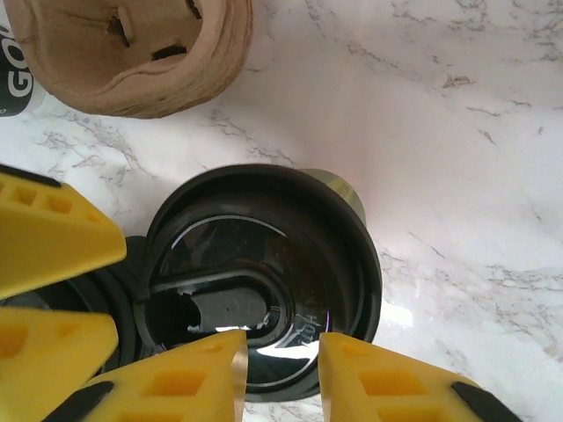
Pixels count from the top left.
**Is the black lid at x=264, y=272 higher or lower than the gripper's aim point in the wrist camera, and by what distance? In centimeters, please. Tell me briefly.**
That's 1.1 cm up, gripper frame.

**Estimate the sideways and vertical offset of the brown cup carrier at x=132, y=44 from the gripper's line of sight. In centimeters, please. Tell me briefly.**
8.7 cm to the left and 7.8 cm up.

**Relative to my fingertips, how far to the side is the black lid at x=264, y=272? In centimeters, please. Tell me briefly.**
0.6 cm to the left, more or less.

